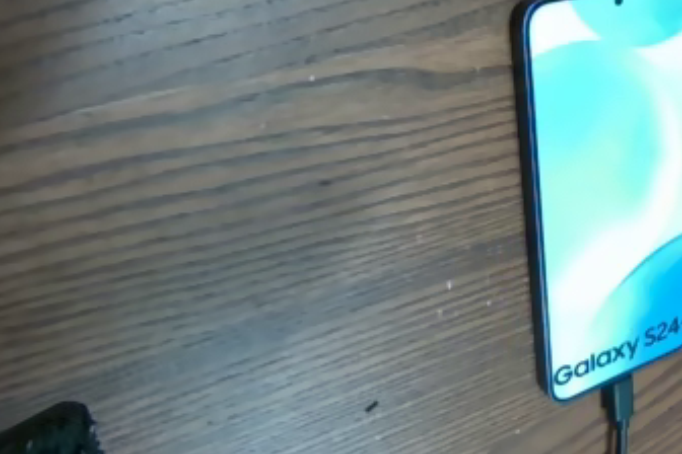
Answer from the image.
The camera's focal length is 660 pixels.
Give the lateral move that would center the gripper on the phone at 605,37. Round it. 0.06 m to the right.
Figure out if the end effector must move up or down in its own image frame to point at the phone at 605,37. Up.
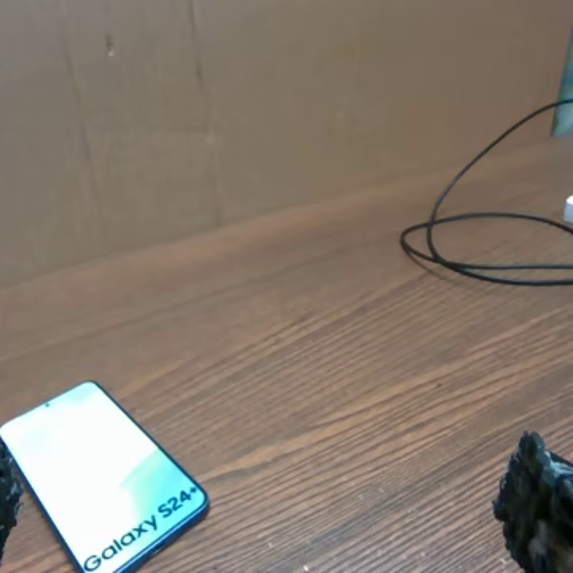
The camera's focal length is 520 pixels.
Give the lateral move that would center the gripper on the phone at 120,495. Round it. 0.08 m to the left.
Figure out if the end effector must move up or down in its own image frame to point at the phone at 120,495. Down.
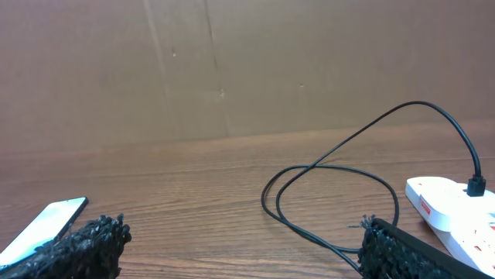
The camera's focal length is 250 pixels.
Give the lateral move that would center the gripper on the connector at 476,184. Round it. 0.24 m to the right.
